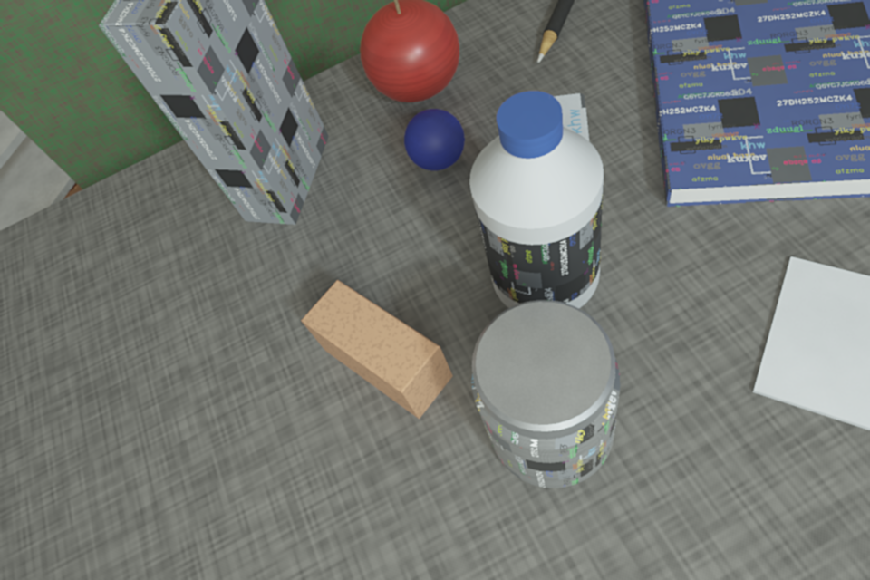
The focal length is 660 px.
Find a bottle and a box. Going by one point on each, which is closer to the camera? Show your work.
Bottle: pixel (539, 205), depth ≈ 31.6 cm
Box: pixel (379, 348), depth ≈ 36.5 cm
Compare the depths: 31.6 < 36.5
Answer: bottle
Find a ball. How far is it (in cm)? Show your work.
Location: (434, 140)
Edges: (404, 139), (464, 139)
Apparent span = 464 - 404 = 60 px
Real span ≈ 4.1 cm
Distance from the camera = focal length × real span / apparent span = 660 × 4.1 / 60 = 45.1 cm
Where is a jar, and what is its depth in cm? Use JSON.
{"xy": [547, 391], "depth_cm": 28.0}
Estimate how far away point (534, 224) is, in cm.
32.0
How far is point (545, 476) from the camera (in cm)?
32.7
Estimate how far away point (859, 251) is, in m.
0.385
